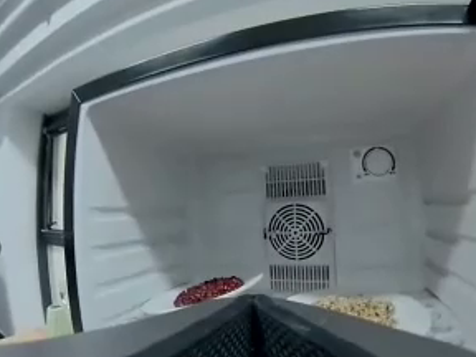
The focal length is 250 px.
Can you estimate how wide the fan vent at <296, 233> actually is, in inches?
Something like 3 inches.
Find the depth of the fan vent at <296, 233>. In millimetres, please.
Its depth is about 354 millimetres.
